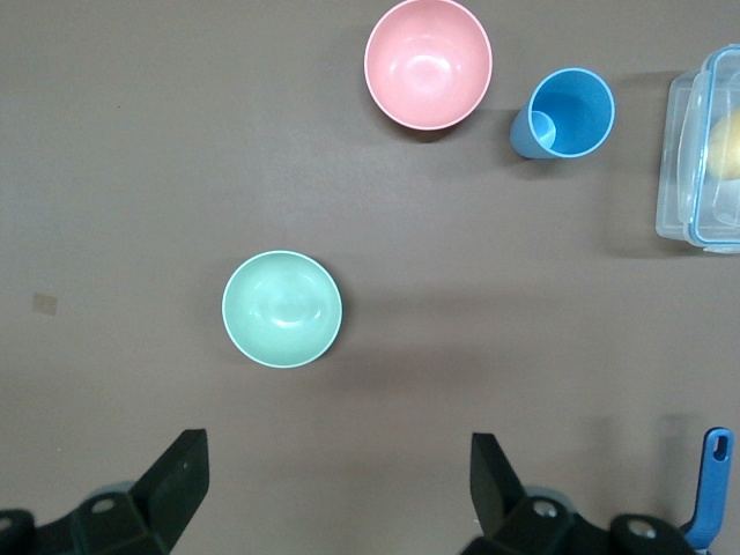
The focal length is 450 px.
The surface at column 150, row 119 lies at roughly 0.528 m from the camera.
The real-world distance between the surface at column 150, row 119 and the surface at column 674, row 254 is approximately 0.656 m.
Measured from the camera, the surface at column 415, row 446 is 0.579 m away.
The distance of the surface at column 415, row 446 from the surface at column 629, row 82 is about 0.515 m.
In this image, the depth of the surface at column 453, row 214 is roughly 0.541 m.
